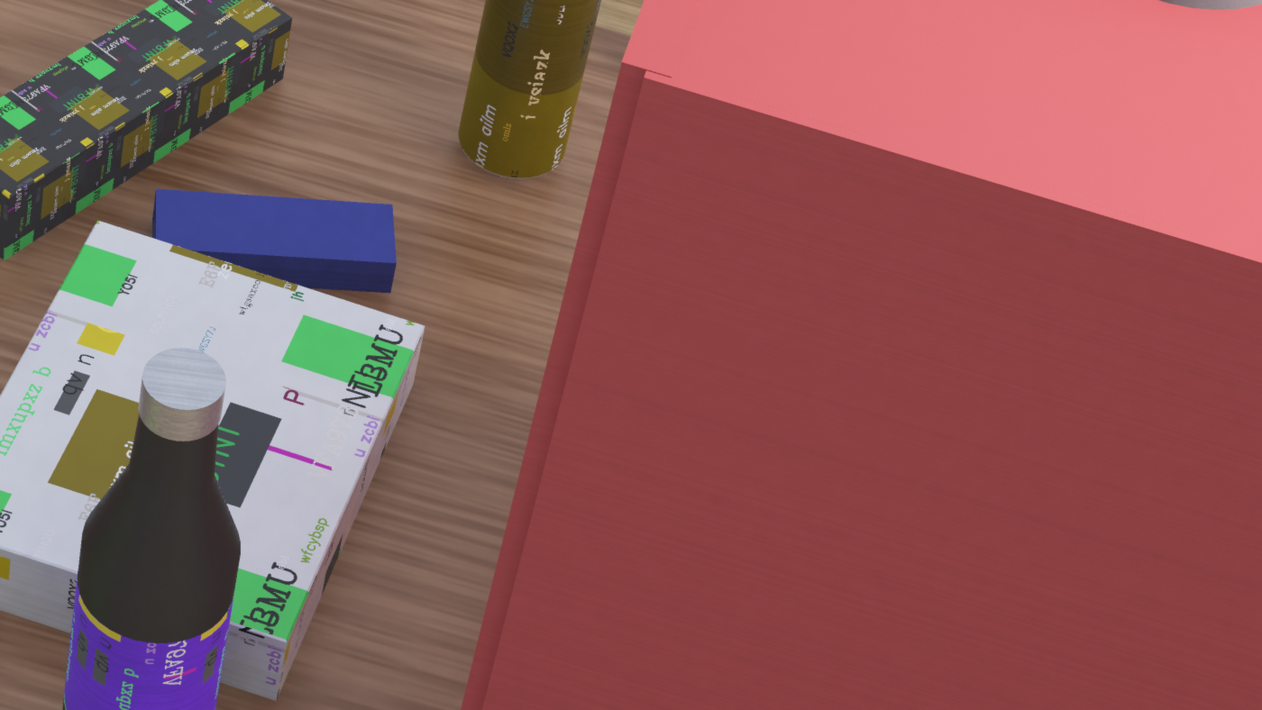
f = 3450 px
| the box @ 273,438 camera distance | 1.48 m |
| distance from the block @ 285,236 to the bottle @ 159,556 | 0.34 m |
| depth at the block @ 285,236 | 1.59 m |
| the bottle @ 159,556 distance from viewpoint | 1.28 m |
| larger camera distance the surface at 620,35 or the surface at 1172,200 | The surface at 620,35 |
| 3D dist the box @ 273,438 to the surface at 1172,200 | 0.51 m |
| measured distance the surface at 620,35 to the surface at 55,371 | 0.41 m |
| range the surface at 907,575 to the surface at 99,451 | 0.40 m |
